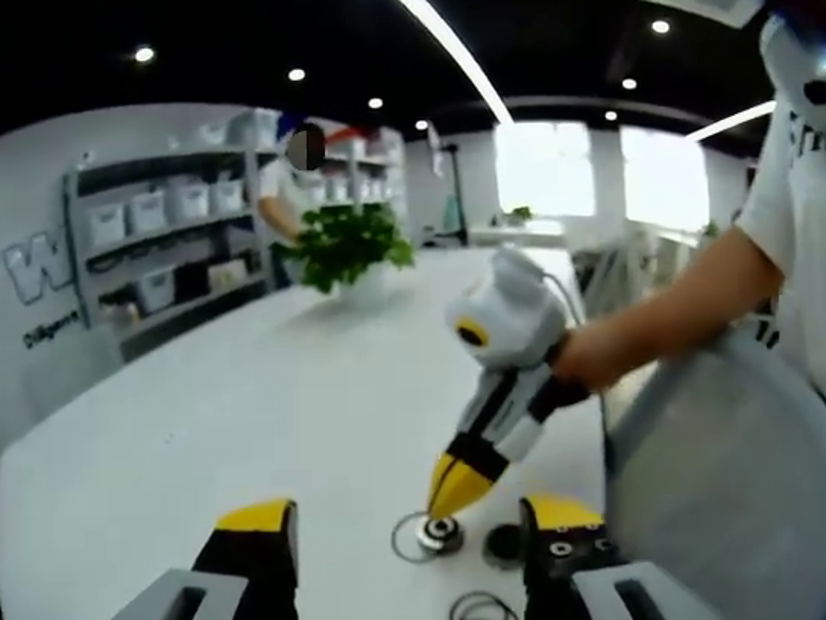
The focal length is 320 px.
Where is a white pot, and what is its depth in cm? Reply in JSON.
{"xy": [365, 294], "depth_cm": 88.2}
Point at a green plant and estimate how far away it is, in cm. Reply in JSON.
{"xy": [340, 240], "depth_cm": 78.4}
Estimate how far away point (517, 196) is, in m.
4.49
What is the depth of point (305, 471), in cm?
34.7
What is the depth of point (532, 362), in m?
0.21
